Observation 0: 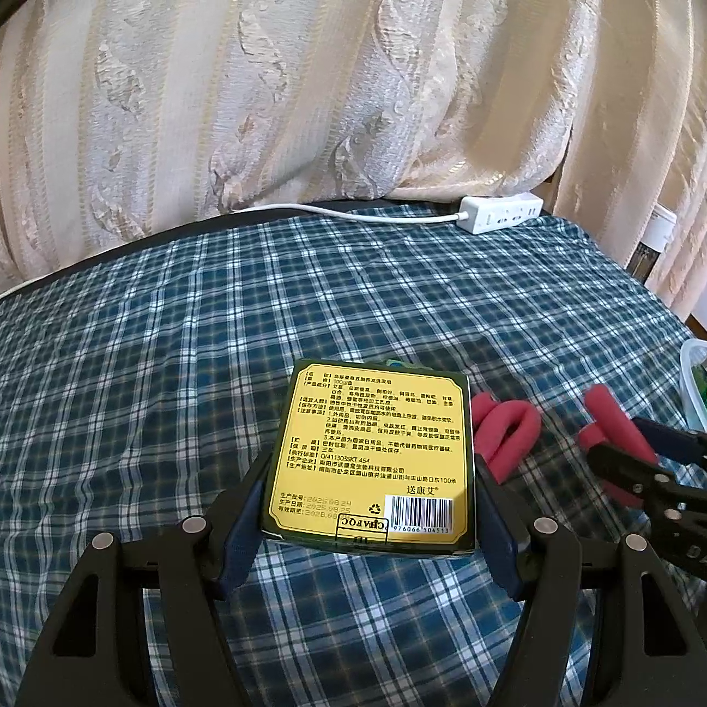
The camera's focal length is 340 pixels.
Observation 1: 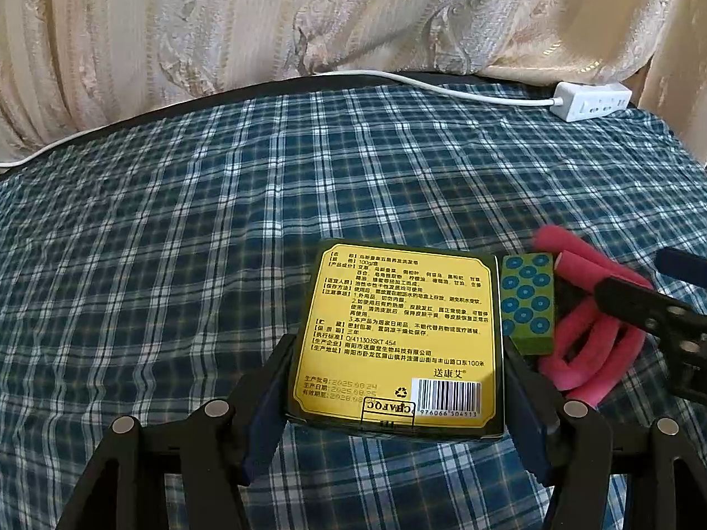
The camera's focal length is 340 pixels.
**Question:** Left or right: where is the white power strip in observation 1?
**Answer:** Right.

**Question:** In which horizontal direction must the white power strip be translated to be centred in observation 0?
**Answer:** Left.

